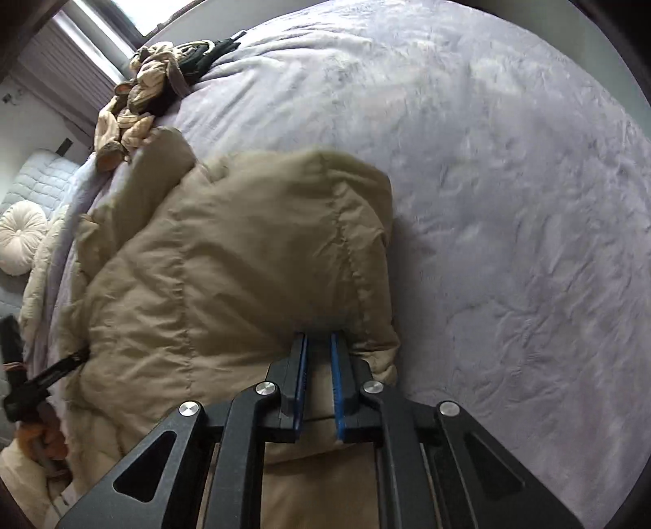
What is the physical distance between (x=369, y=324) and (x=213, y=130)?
31.2 centimetres

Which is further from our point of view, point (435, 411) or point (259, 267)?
point (259, 267)

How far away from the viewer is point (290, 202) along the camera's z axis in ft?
0.40

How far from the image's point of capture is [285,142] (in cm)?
19.6

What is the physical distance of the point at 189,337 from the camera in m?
0.12

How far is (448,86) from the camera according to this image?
0.16 m

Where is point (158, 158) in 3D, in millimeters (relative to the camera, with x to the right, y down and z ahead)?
(-150, -113, 179)

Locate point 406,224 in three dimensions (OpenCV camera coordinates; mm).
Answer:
(49, -31, 134)

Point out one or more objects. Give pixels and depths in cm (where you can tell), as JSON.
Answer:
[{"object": "round white cushion", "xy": [20, 235]}, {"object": "broad bare bedspread", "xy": [508, 183], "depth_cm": 11.9}]

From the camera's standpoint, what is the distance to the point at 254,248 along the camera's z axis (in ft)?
0.39

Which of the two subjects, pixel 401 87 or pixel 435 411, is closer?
pixel 435 411

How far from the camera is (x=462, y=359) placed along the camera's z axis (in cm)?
10.2

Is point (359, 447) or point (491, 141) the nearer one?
point (359, 447)

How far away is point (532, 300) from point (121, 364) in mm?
246

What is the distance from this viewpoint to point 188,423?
0.06 metres

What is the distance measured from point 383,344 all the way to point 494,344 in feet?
0.19

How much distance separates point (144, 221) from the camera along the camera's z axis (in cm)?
18.7

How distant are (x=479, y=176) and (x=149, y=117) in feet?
2.19
